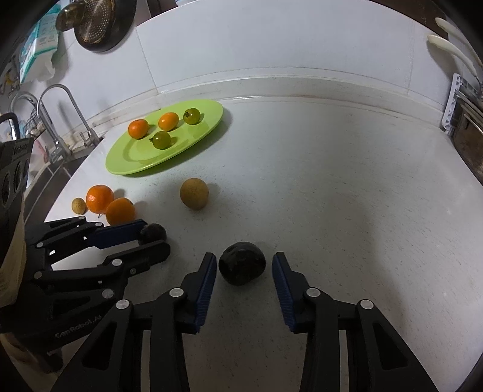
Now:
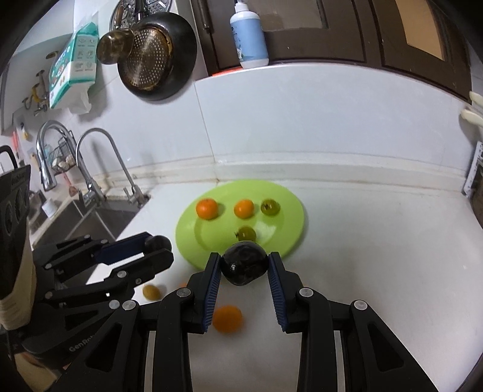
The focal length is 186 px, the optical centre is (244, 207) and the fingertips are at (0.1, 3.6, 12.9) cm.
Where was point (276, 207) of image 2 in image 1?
[198, 114]
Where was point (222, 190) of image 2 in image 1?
[158, 114]
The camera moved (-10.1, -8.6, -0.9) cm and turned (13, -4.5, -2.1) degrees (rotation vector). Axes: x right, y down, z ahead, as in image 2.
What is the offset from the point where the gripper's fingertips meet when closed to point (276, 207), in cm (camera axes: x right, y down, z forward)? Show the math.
In image 1: (198, 114)
Lens distortion: too large to triangulate
Depth ≈ 30.4 cm
Right of the camera ≈ 5.4 cm
Down from the camera ≈ 0.0 cm
Offset = (right, down, depth) − fingertips = (5.4, 0.0, 30.4) − (0.1, 3.6, 12.9) = (5.3, -3.6, 17.5) cm
If I closed now, would that point be between the fingertips? no
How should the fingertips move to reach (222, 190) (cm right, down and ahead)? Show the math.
In image 1: (158, 114)
Lens distortion: too large to triangulate
Depth ≈ 37.9 cm
Right of the camera = (x − centre x) × depth ÷ focal length = (222 − 244) × 37.9 ÷ 186 = -4.5 cm
Down from the camera = (y − centre y) × depth ÷ focal length = (190 − 207) × 37.9 ÷ 186 = -3.5 cm
Offset = (right, down, depth) − fingertips = (-4.5, -3.5, 37.9) − (0.1, 3.6, 12.9) = (-4.6, -7.1, 25.0) cm
If I closed now, would that point be between the fingertips? no
